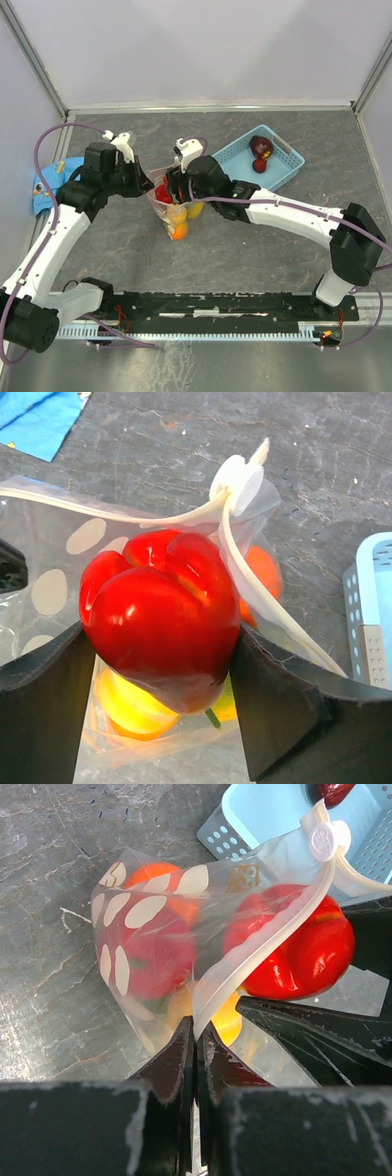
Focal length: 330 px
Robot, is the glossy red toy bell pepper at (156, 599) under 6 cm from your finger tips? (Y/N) Y
